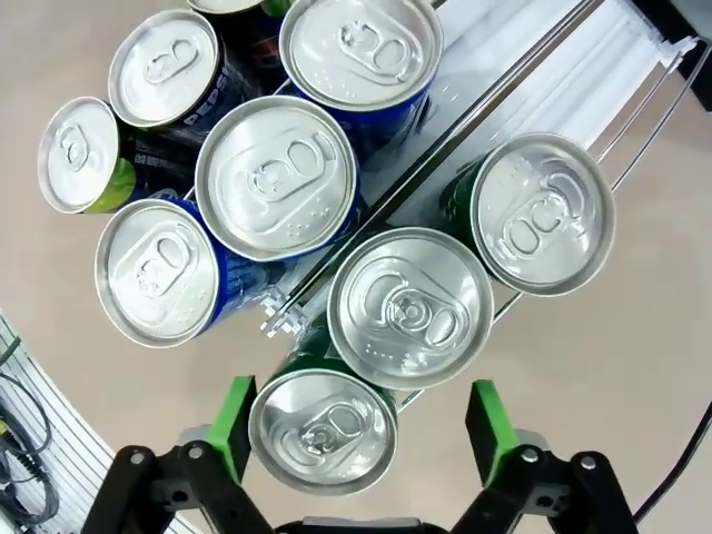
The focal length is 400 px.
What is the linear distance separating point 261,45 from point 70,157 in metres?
0.100

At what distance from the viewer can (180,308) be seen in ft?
0.417

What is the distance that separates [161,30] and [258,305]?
187mm

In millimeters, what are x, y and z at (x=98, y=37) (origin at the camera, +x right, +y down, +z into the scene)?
(-222, -207, 250)

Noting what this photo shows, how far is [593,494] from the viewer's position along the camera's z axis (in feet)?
0.235

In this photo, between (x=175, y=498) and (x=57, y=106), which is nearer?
(x=175, y=498)

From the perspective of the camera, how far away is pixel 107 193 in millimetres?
142

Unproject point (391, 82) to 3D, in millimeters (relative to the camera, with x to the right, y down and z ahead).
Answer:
(11, -61, 115)

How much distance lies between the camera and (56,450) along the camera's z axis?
1.528 ft

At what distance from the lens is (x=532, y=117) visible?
0.776 ft

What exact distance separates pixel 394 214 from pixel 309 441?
0.524 ft

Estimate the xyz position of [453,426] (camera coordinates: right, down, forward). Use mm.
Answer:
(72, 110, 275)

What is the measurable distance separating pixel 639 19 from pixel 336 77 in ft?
0.970

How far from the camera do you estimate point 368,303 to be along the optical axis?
122 mm

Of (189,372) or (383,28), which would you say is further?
(189,372)

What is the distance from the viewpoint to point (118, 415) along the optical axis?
29.4 centimetres

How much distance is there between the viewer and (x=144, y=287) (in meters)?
0.127

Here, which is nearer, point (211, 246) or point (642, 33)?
point (211, 246)

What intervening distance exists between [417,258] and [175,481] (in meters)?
0.093

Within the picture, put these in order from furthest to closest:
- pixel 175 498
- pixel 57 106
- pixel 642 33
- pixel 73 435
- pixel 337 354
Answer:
1. pixel 73 435
2. pixel 57 106
3. pixel 642 33
4. pixel 337 354
5. pixel 175 498

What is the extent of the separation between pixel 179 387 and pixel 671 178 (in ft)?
1.386

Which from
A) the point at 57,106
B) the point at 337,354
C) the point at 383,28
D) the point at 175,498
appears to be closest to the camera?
the point at 175,498

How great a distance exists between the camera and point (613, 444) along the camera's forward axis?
0.270m
